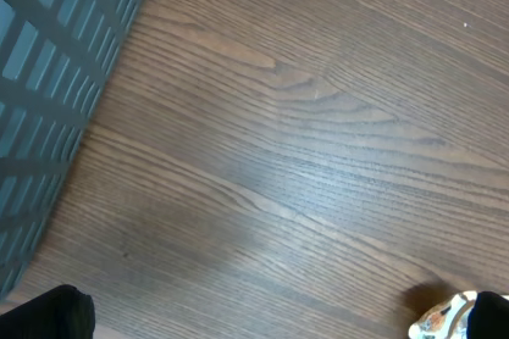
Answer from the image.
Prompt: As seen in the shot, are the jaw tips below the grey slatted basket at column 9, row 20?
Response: Yes.

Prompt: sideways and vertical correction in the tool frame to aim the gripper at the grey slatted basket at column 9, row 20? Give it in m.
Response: 0.109 meters to the left, 0.057 meters up.

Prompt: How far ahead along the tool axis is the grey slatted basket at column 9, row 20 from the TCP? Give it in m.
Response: 0.100 meters.

